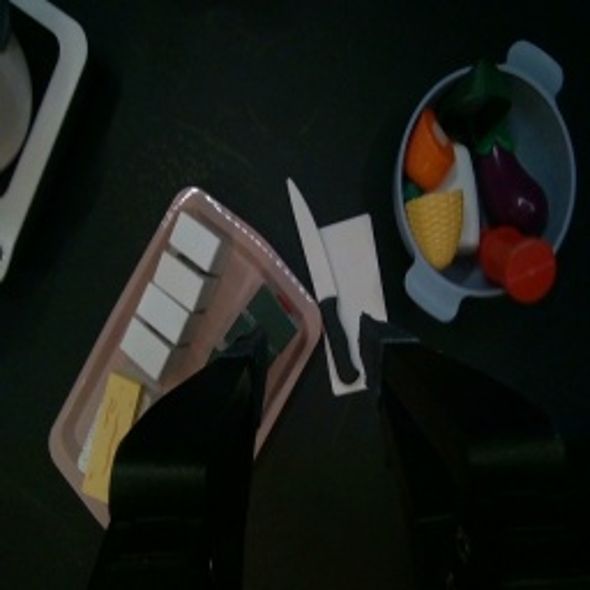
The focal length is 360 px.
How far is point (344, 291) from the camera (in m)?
0.30
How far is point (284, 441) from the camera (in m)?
0.30
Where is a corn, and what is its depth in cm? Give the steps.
Position in the image: (439, 224)
Edge pixels: (411, 230), (459, 230)
Span in pixels = 459 - 411 = 48 px
Real span: about 3.0 cm
Depth = focal length * real span / span in pixels = 360 * 3.0 / 48 = 22.5 cm
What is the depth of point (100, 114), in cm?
30.8
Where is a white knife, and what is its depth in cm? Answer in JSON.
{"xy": [316, 261], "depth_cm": 29.6}
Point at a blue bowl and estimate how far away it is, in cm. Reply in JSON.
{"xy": [535, 95], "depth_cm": 24.4}
